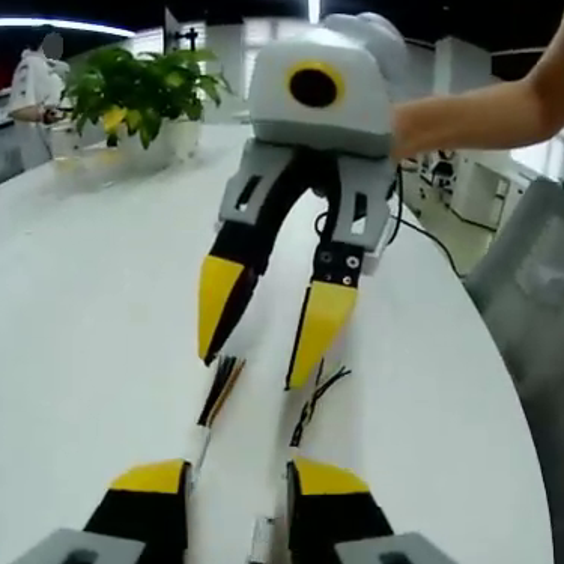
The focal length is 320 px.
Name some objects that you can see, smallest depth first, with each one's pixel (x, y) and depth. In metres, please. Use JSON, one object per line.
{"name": "black wire connector cable", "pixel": [309, 409], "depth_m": 0.184}
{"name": "black wire connector cable", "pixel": [229, 369], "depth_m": 0.208}
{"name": "green potted plant", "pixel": [130, 97], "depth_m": 0.508}

